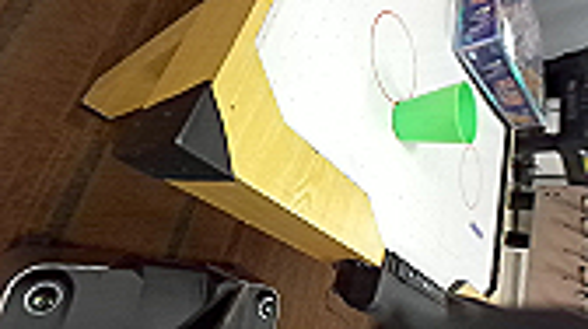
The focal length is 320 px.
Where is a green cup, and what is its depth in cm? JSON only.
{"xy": [432, 117], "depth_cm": 37.7}
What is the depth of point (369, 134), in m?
0.386
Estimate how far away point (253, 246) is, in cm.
118.3
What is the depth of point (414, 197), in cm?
46.5
